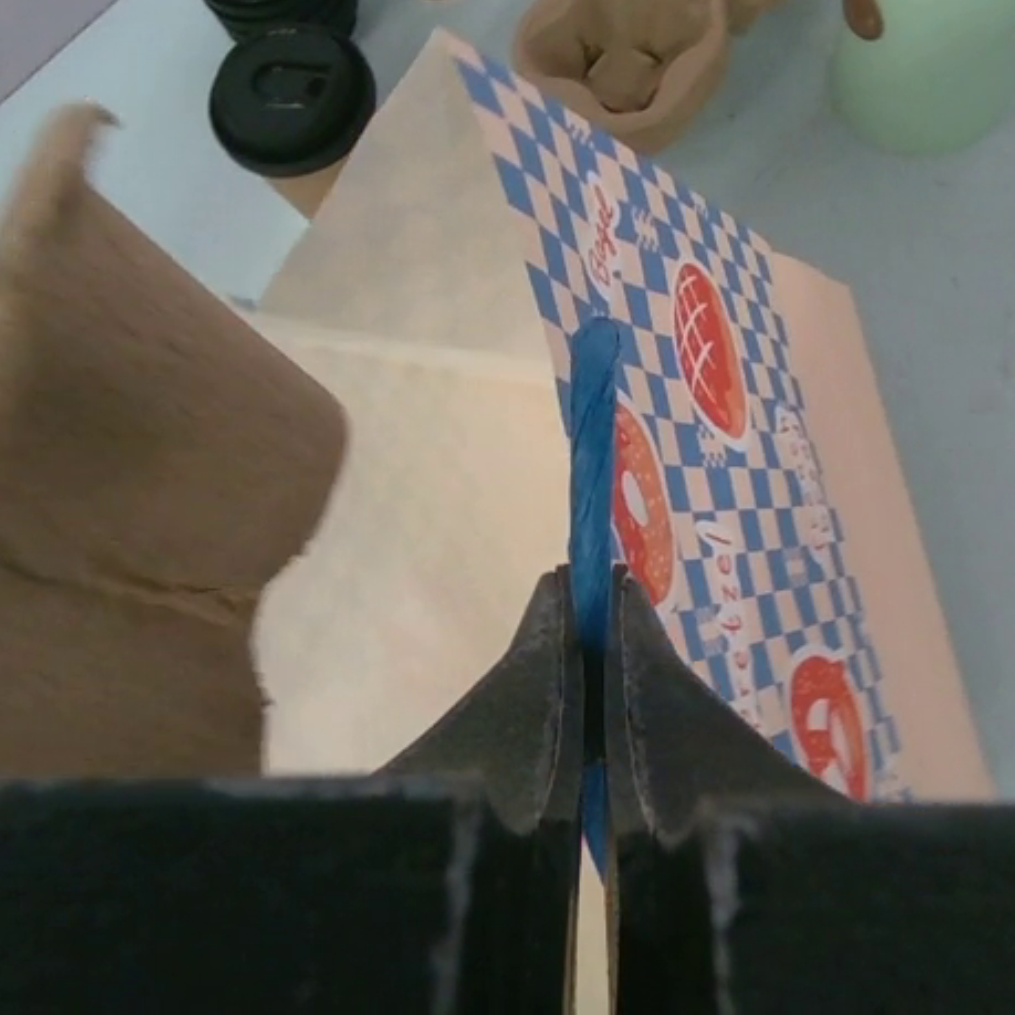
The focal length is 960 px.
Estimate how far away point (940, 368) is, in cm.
52.2
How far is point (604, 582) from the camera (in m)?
0.13
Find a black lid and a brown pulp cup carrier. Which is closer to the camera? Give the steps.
Black lid: at (295, 85), depth ≈ 48.5 cm
Brown pulp cup carrier: at (633, 18), depth ≈ 54.2 cm
Comparison: 48.5 < 54.2
Closer to the camera: black lid
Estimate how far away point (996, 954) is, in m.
0.03
